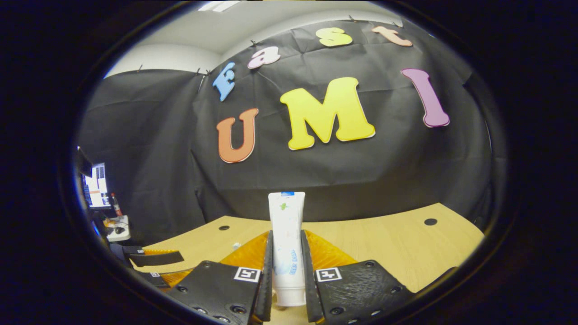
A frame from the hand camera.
The surface at 344,206 lies at roughly 53 cm from the camera.
The distance from the camera to the surface at 317,61 is 55 cm.
The toothpaste located at 286,234 has a depth from the camera of 11 cm.
A string stretched from the toothpaste located at 286,234 to the surface at 227,261 would measure 6 cm.
The surface at 258,139 lies at roughly 70 cm from the camera.
The surface at 227,261 has a depth from the camera of 7 cm.
The z-distance from the camera to the surface at 202,172 is 90 cm.
